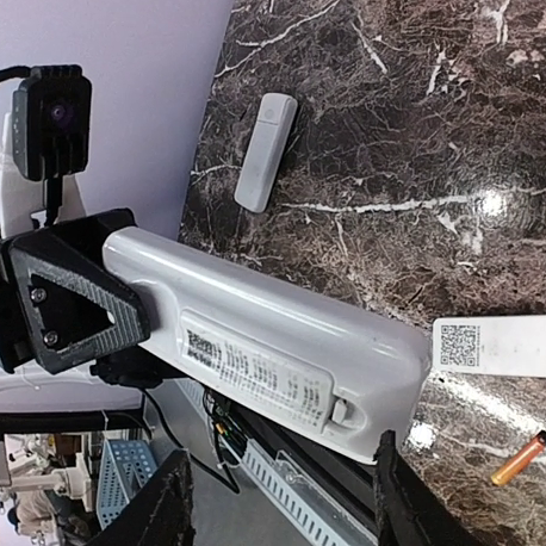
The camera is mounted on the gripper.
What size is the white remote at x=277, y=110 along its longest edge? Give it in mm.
close to 132 mm

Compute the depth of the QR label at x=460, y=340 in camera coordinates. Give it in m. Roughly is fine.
The QR label at x=460, y=340 sits about 0.23 m away.

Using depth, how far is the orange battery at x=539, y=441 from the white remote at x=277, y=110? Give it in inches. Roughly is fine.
I'd say 15 in.

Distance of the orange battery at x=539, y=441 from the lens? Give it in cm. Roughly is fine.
Somewhere near 19 cm.

